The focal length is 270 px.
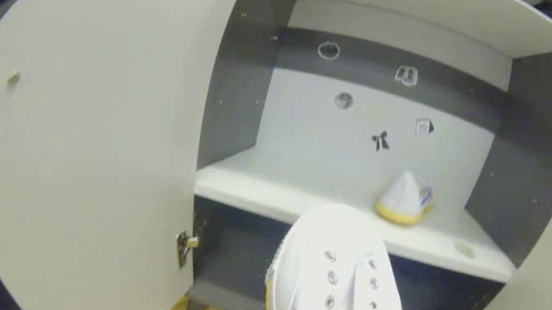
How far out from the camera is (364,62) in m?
0.441

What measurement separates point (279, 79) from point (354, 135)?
18.3 centimetres

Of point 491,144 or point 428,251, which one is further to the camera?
point 491,144

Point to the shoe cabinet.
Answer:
(388,117)

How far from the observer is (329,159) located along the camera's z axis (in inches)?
19.16

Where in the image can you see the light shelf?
(289, 196)

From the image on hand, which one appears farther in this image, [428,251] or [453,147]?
[453,147]

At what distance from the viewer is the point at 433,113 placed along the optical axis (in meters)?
0.417

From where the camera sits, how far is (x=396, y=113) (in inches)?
17.24

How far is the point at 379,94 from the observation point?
443 mm

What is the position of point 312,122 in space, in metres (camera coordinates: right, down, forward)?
(0.067, -0.071, 0.484)

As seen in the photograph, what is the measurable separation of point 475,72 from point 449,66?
0.188ft

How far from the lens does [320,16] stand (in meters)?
0.445

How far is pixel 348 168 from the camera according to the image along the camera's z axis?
479mm

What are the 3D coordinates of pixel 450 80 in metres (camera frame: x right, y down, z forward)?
(0.313, -0.178, 0.397)

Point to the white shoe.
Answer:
[339, 286]

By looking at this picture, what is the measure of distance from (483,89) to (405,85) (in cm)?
16.3

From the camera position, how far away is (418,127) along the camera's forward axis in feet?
1.409
